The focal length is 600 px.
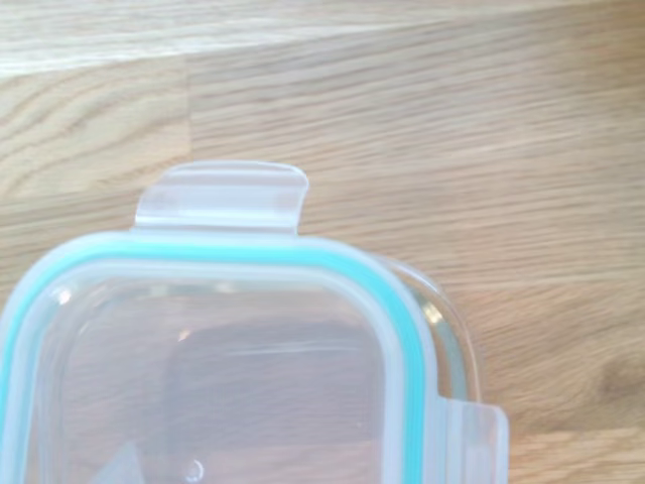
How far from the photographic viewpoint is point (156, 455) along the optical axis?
0.221 metres

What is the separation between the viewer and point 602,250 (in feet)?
0.713

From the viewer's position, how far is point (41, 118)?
0.803 feet

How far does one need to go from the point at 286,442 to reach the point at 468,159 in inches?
4.83

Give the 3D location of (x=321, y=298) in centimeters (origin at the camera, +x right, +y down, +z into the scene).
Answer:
(-0.3, 1.9, 21.8)

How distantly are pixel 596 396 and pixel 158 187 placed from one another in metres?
0.179

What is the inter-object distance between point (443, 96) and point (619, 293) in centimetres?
9.5

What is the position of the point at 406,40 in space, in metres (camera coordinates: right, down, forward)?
(0.029, -0.078, 0.231)

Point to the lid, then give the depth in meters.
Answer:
(213,374), 0.220 meters

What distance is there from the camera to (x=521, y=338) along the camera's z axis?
0.218 metres

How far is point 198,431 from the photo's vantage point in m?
0.220

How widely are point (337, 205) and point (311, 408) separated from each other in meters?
0.076

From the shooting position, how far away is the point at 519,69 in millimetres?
226

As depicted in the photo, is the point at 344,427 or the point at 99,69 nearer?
the point at 344,427

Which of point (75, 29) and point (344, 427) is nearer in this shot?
point (344, 427)

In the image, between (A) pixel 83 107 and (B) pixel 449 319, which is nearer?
(B) pixel 449 319

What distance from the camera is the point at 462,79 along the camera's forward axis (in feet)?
0.747

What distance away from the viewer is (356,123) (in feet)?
0.757
